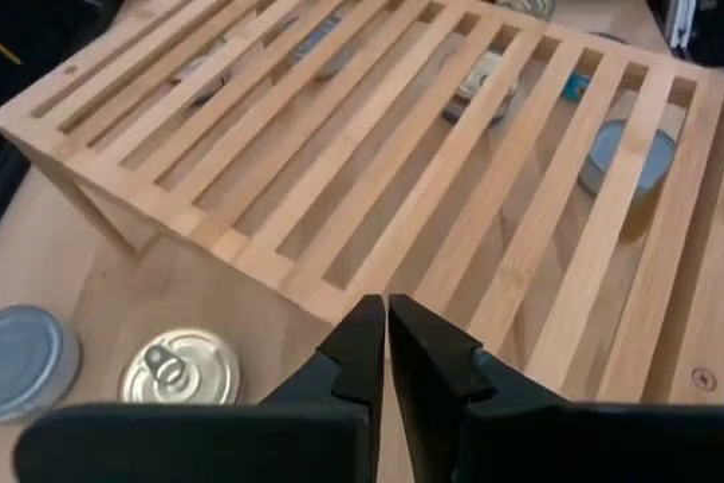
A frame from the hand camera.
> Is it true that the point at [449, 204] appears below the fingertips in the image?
No.
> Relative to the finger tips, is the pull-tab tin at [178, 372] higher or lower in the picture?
Lower.
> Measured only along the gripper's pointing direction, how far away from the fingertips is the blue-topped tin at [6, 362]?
About 195 millimeters.
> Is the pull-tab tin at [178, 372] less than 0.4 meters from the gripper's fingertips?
Yes.
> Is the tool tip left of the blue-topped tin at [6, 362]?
No.
